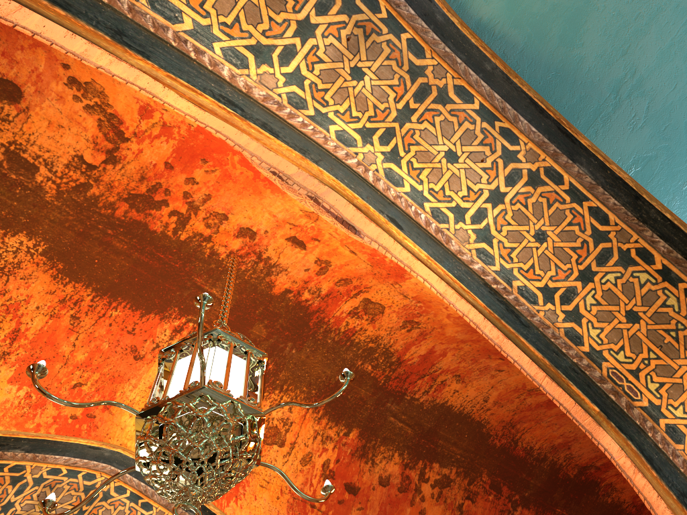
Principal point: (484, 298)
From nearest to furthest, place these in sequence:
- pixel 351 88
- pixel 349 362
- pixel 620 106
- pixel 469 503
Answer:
pixel 351 88
pixel 620 106
pixel 349 362
pixel 469 503

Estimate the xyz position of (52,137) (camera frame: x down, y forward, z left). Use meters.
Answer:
(-0.97, 3.42, 2.58)

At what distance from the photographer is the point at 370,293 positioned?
4.38m

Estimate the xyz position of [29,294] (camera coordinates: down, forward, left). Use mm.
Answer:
(-27, 3488, 2756)

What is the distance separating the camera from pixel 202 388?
2168mm

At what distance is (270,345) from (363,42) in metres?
2.43

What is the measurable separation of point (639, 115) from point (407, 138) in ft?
5.00

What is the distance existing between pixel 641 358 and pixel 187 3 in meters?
2.74

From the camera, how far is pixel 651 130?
3731 millimetres

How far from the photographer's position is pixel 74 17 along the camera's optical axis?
207 cm

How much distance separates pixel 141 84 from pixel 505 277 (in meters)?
1.99

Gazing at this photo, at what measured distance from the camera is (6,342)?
10.9 feet

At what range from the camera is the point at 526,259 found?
3.31 m

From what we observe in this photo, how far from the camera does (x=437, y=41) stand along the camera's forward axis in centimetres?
304

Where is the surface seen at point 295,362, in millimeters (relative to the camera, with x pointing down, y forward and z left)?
(501, 4473, 1445)

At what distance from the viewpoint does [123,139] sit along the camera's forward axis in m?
3.46

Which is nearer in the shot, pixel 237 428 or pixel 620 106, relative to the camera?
pixel 237 428

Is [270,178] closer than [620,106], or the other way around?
[270,178]

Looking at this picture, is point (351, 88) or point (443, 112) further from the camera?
point (443, 112)

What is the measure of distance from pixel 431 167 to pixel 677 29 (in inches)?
68.2

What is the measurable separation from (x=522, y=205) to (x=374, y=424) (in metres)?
2.53

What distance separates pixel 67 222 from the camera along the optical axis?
3604 millimetres

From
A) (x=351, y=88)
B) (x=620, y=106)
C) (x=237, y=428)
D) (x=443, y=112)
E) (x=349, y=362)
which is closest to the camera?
(x=237, y=428)
